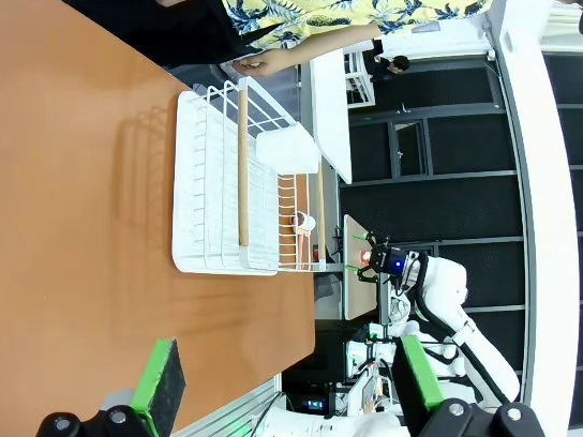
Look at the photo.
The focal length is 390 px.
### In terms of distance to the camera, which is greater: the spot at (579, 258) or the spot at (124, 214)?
the spot at (579, 258)

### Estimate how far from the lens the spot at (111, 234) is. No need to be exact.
0.5 m

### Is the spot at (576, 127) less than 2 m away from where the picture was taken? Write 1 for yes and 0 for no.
0

